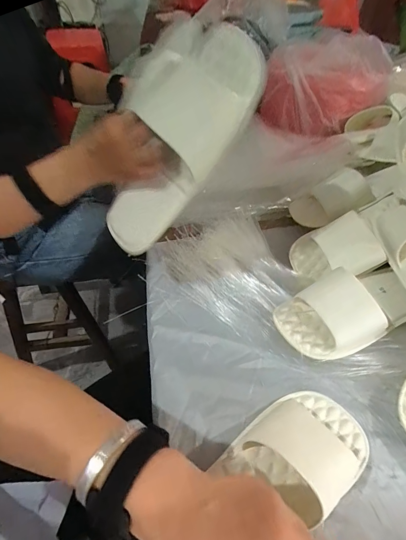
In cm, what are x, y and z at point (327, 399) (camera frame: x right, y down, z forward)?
(14.3, 14.9, 35.9)

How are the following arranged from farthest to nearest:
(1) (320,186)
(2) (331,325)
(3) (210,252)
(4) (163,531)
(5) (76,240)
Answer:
(5) (76,240) → (1) (320,186) → (3) (210,252) → (2) (331,325) → (4) (163,531)

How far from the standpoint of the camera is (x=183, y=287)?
0.467 metres

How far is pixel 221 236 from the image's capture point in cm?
49.9

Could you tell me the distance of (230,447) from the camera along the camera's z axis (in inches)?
12.60

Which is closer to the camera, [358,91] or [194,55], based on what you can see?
[194,55]

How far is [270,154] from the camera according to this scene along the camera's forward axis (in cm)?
63.6

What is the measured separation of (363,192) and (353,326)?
258 millimetres

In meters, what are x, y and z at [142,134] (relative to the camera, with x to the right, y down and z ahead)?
(-0.068, -0.151, 0.347)

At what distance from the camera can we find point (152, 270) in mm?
501

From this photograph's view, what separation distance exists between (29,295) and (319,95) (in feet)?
3.838

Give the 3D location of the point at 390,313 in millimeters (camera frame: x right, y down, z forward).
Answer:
(257, 59, 429)

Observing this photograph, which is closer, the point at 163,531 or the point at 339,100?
the point at 163,531

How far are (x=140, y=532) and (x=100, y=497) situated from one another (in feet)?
0.863

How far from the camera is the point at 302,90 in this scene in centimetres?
68.5

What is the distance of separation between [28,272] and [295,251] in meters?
0.507

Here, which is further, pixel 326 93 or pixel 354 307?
pixel 326 93

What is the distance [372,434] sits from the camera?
343mm

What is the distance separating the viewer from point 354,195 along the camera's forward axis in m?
0.530

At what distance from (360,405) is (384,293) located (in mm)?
164

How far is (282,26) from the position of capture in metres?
0.903

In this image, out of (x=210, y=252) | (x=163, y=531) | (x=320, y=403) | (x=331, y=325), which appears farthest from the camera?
(x=210, y=252)

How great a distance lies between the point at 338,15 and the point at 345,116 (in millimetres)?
914
